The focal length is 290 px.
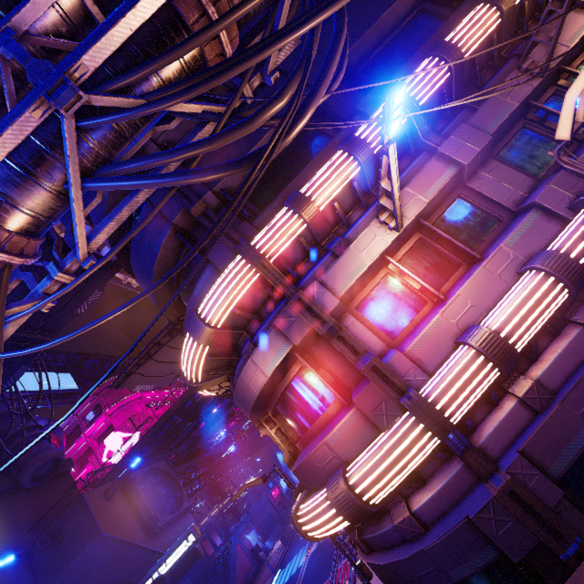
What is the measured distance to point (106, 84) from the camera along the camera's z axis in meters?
4.18

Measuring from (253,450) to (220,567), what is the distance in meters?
16.0

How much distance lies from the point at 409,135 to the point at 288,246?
3966 millimetres

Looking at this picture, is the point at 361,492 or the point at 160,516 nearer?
the point at 361,492

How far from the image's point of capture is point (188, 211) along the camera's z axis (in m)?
7.80

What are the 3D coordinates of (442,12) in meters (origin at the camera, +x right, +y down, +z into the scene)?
(4.42, -8.24, 8.60)

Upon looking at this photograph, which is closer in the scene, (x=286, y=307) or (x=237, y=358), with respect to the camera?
(x=286, y=307)

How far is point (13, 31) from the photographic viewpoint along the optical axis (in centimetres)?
447

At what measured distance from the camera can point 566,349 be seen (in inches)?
214

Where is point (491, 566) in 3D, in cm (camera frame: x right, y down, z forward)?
(358, 492, 524)

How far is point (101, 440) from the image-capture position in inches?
1934

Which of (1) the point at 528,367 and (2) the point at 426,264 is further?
(2) the point at 426,264

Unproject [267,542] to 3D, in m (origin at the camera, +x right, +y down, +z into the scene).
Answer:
(-3.10, 32.14, 37.47)

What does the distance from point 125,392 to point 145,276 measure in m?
53.4

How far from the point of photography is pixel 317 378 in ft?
22.2

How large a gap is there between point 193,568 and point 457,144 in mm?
56628

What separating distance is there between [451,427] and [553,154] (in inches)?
202

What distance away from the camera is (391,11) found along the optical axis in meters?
8.48

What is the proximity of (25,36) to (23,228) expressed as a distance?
333cm

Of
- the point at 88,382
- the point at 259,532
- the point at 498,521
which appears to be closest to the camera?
the point at 498,521

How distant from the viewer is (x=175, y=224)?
7938 mm

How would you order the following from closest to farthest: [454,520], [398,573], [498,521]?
[498,521], [454,520], [398,573]

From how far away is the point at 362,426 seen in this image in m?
5.54
